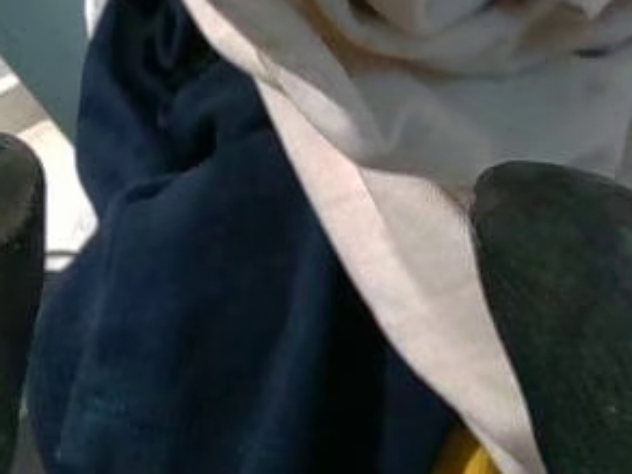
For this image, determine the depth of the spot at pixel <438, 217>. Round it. around 15 centimetres
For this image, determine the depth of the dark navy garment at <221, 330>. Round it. around 20 centimetres
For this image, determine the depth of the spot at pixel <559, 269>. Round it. around 8 centimetres
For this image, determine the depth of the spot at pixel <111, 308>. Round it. around 20 centimetres
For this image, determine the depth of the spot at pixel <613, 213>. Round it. around 9 centimetres
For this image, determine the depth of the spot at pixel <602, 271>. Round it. around 8 centimetres
